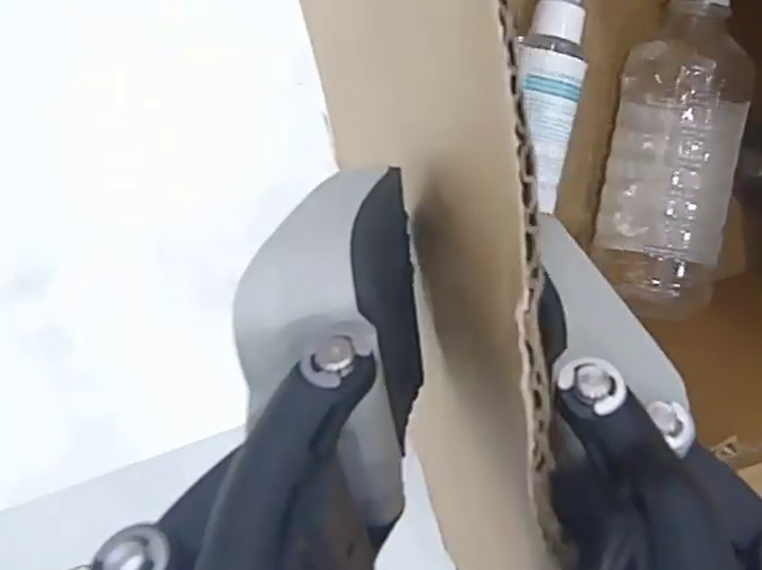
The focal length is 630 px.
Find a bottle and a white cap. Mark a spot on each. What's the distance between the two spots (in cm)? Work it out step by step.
Bottle: at (685, 87), depth ~ 28.1 cm
White cap: at (558, 16), depth ~ 26.8 cm
Difference across the image ~ 6.6 cm
Depth difference = 28.1 - 26.8 = 1.3 cm
Total distance = sqrt(difference across the image**2 + depth difference**2) = sqrt(6.6**2 + 1.3**2) = 6.7 cm
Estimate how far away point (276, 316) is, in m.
0.100
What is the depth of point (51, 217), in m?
0.318
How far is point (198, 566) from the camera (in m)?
0.068
